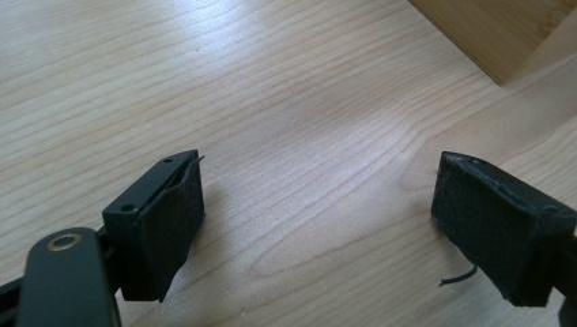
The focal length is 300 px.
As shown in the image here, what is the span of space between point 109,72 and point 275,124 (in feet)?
0.271

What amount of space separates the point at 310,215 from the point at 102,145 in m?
0.088

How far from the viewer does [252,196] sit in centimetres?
10.8

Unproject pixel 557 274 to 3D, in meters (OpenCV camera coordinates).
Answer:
(0.055, 0.023, 0.060)

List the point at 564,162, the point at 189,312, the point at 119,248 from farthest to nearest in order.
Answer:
the point at 564,162 → the point at 189,312 → the point at 119,248

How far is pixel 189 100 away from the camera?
0.418ft

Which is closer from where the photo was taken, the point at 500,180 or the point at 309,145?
the point at 500,180

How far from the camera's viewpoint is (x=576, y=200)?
106mm

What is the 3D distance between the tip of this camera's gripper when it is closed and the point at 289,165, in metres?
0.011

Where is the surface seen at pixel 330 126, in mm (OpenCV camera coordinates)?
(18, -15, 121)

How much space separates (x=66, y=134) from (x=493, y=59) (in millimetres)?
184

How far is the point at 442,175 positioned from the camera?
8.5cm

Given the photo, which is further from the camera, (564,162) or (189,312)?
(564,162)

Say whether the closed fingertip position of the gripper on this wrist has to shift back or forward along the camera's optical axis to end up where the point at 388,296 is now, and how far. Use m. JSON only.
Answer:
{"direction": "back", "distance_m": 0.020}

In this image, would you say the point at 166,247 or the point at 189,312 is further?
the point at 189,312

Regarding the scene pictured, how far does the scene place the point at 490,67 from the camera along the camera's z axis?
13.0cm

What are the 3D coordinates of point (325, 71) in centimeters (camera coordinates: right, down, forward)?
(1.8, -4.2, 13.4)

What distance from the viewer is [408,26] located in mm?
147

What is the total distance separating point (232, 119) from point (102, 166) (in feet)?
0.175

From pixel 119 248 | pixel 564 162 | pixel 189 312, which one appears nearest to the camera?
pixel 119 248

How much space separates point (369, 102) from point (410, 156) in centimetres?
2.9

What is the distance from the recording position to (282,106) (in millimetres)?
125

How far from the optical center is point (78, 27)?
14.8 cm

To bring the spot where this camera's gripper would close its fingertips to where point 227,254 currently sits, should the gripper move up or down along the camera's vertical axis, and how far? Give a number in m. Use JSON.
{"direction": "down", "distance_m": 0.024}

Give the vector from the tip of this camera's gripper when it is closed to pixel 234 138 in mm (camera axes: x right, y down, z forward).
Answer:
(-32, -17, 6)

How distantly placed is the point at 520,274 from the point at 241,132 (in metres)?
0.096

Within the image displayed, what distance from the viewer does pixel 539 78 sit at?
13.1 cm
